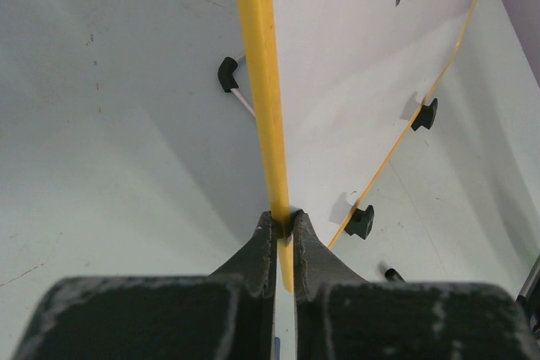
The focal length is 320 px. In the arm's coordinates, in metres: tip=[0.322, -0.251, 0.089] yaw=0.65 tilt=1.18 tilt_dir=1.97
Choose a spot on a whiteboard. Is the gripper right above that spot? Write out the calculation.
Whiteboard: at (365, 50)
Spot straight below the gripper: (225, 234)
Offset right in the image ≈ 0.017 m
Offset up in the image ≈ 0.072 m
Image right, in the arm's axes = (cos(yaw), sin(yaw)) = (cos(0.65), sin(0.65)) = (0.796, 0.605)
Image up, in the arm's axes = (-sin(yaw), cos(yaw)) = (-0.605, 0.796)
Move = offset right × image right + offset up × image up = 0.017 × (0.796, 0.605) + 0.072 × (-0.605, 0.796) = (-0.030, 0.068) m
New position = tip + move = (0.322, -0.251) + (-0.030, 0.068) = (0.292, -0.183) m
Length of the move = √((-0.030)² + 0.068²) = 0.074 m
Lined up (within 0.02 m)? 0.074 ≥ 0.02, so no
